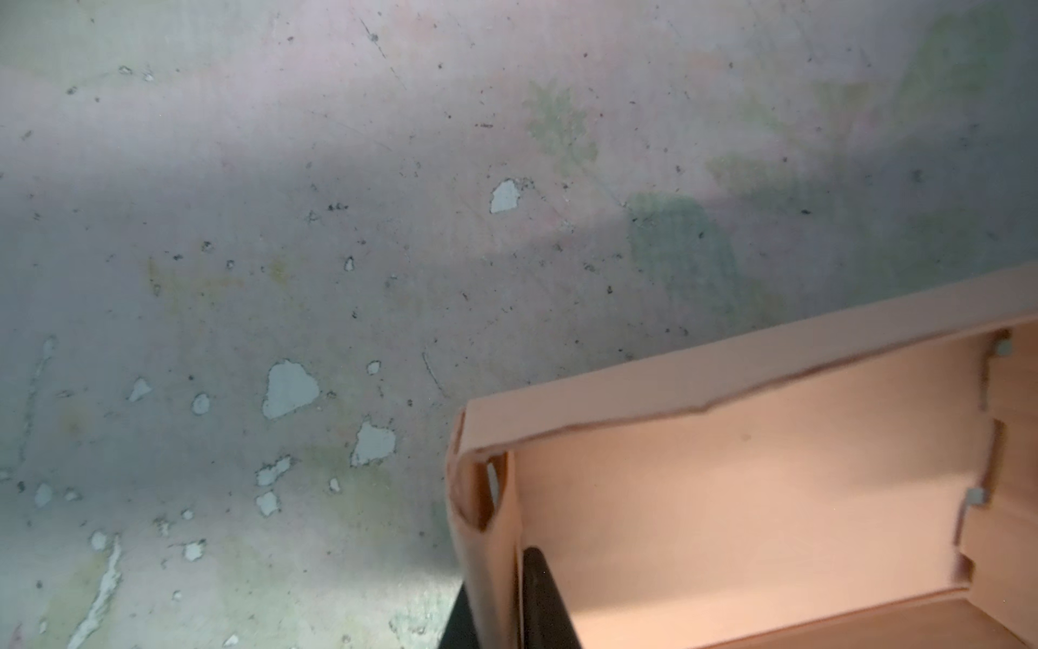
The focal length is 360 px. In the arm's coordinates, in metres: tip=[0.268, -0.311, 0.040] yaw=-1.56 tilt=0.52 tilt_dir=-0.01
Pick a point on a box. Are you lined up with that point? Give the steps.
Box: pixel (784, 485)
Spot straight below the gripper: (501, 566)
Error right in the picture ≈ 0.089 m
Error up in the picture ≈ 0.013 m
Picture right, in the arm's axes = (cos(yaw), sin(yaw)) = (cos(-1.56), sin(-1.56)) = (0.011, -1.000)
Picture up, in the arm's axes = (-sin(yaw), cos(yaw)) = (1.000, 0.011)
Move = error right × picture right + error up × picture up = 0.089 × (0.011, -1.000) + 0.013 × (1.000, 0.011) = (0.014, -0.089) m
New position = tip + move = (0.268, -0.311) + (0.014, -0.089) = (0.282, -0.400) m
Distance to move = √(0.014² + (-0.089)²) = 0.090 m
Lined up (within 0.02 m)? 0.090 ≥ 0.02, so no
